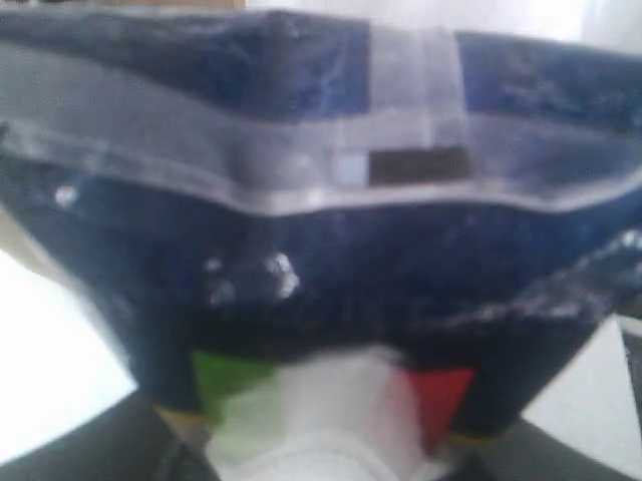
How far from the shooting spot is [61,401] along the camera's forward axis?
365 millimetres

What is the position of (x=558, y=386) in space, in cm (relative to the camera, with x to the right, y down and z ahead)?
(20.4, 14.1, 42.7)

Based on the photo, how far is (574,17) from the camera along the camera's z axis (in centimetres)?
60.8

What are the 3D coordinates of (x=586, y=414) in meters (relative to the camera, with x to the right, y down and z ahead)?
(0.222, 0.161, 0.415)

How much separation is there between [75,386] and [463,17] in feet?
1.970

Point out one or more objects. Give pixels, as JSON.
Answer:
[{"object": "dark blue packet", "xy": [302, 200]}]

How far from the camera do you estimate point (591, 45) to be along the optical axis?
623 millimetres

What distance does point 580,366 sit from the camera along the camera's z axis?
442 millimetres

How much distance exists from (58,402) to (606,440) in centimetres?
42.7

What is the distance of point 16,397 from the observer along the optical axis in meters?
0.362

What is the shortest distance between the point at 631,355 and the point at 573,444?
12.1 centimetres

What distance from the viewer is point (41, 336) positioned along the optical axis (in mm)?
392

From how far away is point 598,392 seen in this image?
429mm

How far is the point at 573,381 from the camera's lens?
1.417 ft
